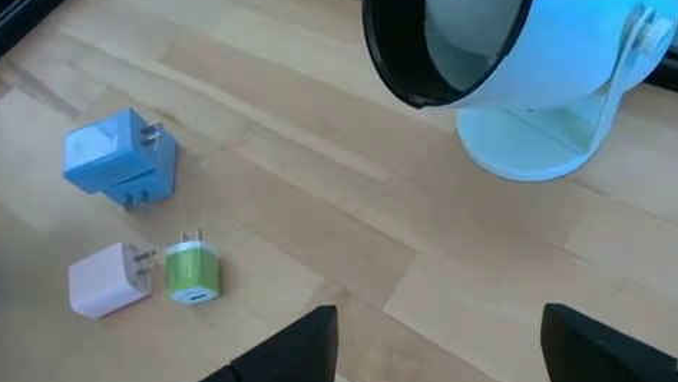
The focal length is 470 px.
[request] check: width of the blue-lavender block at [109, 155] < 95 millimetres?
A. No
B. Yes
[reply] B
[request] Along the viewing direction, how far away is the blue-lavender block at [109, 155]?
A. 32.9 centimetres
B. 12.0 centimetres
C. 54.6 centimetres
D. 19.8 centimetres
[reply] A
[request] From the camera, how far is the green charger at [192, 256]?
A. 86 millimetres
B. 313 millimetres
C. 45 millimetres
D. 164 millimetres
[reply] B
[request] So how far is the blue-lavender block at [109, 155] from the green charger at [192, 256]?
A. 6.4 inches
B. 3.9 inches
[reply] B
